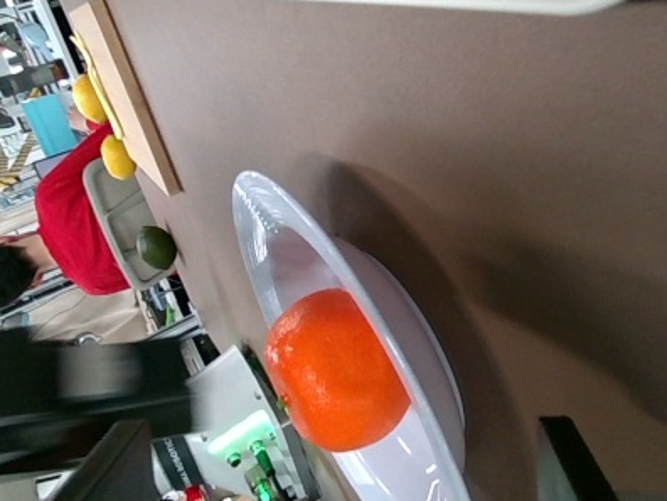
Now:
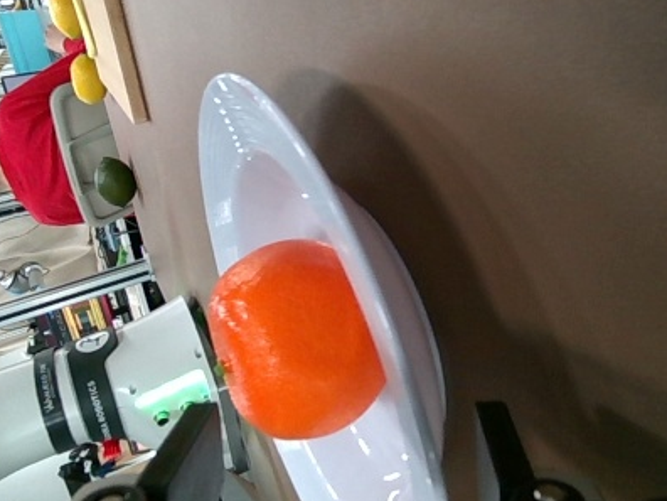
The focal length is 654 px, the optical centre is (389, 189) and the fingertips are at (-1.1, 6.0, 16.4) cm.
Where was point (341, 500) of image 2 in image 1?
[393, 494]
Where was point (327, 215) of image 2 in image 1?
[341, 276]
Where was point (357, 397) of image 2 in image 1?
[392, 410]
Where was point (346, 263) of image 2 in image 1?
[360, 310]
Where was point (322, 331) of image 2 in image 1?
[355, 362]
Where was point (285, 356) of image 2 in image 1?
[329, 385]
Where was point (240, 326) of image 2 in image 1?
[290, 366]
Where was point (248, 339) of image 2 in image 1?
[298, 376]
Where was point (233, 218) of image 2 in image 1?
[271, 279]
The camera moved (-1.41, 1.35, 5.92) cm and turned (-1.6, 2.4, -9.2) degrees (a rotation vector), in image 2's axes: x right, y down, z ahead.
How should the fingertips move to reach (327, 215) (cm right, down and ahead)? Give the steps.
Same point in image 1: (341, 276)
Lens distortion: small
With the camera's turn undone = (341, 276) rotated by (1.6, -2.4, 9.2) degrees = (302, 247)
Disparity in y = 247 - 215 = 32 px
Pixels from centre = 247 - 189 = 58 px
Depth = (focal length * move down - pixels from centre * move ahead) / disparity = (654 * 1.35 - 58 * 5.92) / 32 = (882.9 - 343.36) / 32 = 539.54 / 32 = 16.9 cm
Right of the camera = (x - centre x) * depth / focal length = (327 - 389) * 16.9 / 654 = -1.6 cm
Down from the camera = (y - centre y) * depth / focal length = (215 - 189) * 16.9 / 654 = 0.7 cm
From the fingertips = (right, down, depth) - fingertips = (-1.6, 0.7, 16.9) - (-1.1, 6.0, 16.4) = (-0.5, -5.3, 0.5) cm
Between the fingers? no
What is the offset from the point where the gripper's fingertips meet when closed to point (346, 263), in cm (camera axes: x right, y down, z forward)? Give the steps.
Same point in image 1: (360, 310)
Lens distortion: small
With the camera's turn undone = (360, 310) rotated by (1.6, -2.4, 9.2) degrees = (315, 283)
Disparity in x = 315 - 346 = -31 px
Pixels from centre = 315 - 389 = -74 px
Depth = (focal length * move right - pixels from centre * move ahead) / disparity = (654 * (-1.41) - (-74) * 5.92) / (-31) = (-922.14 - (-438.08)) / (-31) = -484.06 / (-31) = 15.6 cm
Right of the camera = (x - centre x) * depth / focal length = (346 - 389) * 15.6 / 654 = -1.0 cm
Down from the camera = (y - centre y) * depth / focal length = (263 - 189) * 15.6 / 654 = 1.8 cm
From the fingertips = (right, down, depth) - fingertips = (-1.0, 1.8, 15.6) - (-1.1, 6.0, 16.4) = (0.1, -4.2, -0.8) cm
Between the fingers? no
